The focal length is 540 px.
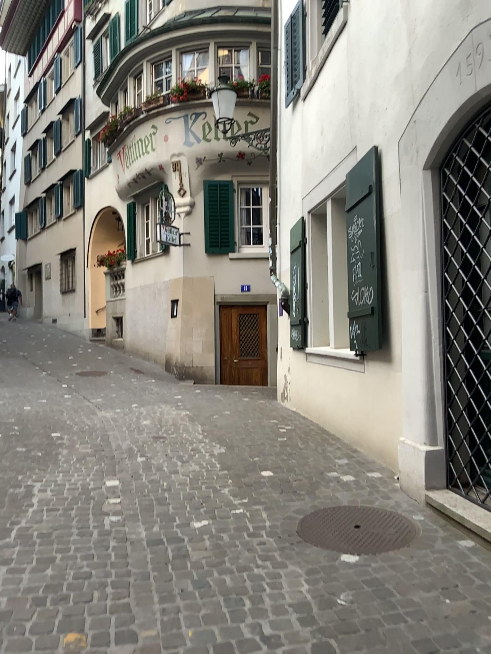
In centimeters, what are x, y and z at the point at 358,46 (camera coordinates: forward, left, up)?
(483, -101, 244)

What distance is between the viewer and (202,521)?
3.40 meters

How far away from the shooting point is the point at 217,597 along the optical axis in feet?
8.18

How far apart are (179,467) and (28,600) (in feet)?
6.94

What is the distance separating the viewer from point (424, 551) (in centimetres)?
293

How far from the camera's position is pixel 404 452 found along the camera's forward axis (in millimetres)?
3852

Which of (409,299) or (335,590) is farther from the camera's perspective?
(409,299)

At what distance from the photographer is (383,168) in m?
4.28

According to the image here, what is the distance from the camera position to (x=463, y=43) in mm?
3084

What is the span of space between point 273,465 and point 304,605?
7.02ft

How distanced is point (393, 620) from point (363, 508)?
130cm

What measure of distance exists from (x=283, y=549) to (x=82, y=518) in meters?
1.30

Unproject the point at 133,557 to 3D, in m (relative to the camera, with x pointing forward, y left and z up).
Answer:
(2.91, 0.60, -1.27)

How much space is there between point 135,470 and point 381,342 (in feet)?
7.75

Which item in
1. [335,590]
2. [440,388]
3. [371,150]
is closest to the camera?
[335,590]

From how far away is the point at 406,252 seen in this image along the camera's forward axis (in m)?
3.93

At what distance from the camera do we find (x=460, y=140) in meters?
3.38

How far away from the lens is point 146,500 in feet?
12.3

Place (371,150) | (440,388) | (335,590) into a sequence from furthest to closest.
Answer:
(371,150), (440,388), (335,590)

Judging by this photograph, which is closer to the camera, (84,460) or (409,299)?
(409,299)

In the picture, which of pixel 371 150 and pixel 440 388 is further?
pixel 371 150

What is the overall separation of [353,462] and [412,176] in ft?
7.73

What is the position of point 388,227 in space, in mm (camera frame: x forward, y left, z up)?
(4238, -1125, 722)
